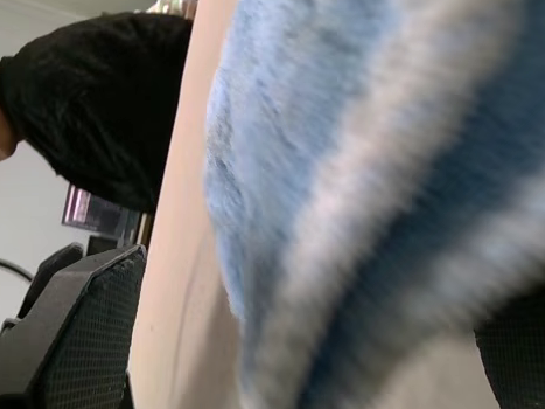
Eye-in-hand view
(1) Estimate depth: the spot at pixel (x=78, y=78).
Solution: ~87.1 centimeters
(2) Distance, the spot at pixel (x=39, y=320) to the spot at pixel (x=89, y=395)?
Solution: ~1.4 centimeters
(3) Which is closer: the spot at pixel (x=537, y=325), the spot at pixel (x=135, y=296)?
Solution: The spot at pixel (x=537, y=325)
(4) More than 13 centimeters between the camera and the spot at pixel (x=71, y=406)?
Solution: No
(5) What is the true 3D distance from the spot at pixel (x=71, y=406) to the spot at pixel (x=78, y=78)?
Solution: ~91.8 centimeters
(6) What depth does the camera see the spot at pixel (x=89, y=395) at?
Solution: ~6.7 centimeters
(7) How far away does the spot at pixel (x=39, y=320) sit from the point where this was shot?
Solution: ~6.3 centimeters
